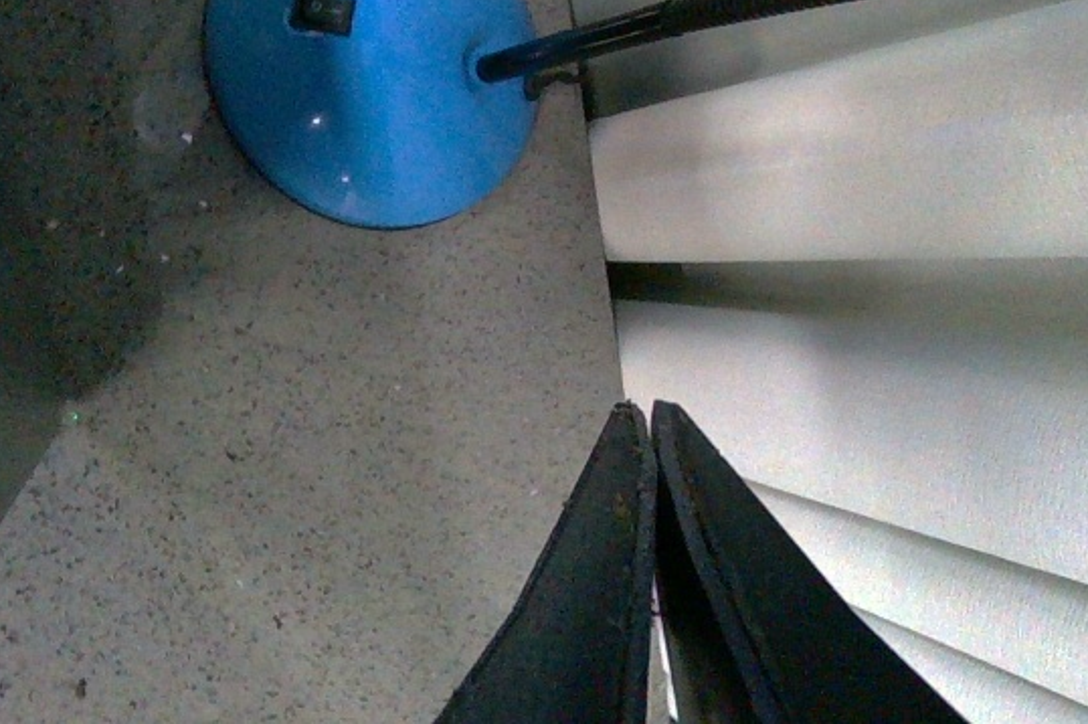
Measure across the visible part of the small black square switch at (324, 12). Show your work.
True span ≈ 2.1 cm
Edge pixels: (292, 6), (353, 18)
Span in pixels = √((353 - 292)² + (18 - 6)²) = 62 px
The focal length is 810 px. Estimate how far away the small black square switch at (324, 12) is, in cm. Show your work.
Depth = focal length × true span / span in pixels = 810 × 2.1 / 62 = 27.4 cm
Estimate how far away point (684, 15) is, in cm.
23.3
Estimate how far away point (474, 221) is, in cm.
35.9
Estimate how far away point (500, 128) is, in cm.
34.5
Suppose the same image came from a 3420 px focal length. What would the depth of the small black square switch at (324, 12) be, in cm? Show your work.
Depth = focal length × true span / span in pixels = 3420 × 2.1 / 62 = 115.8 cm
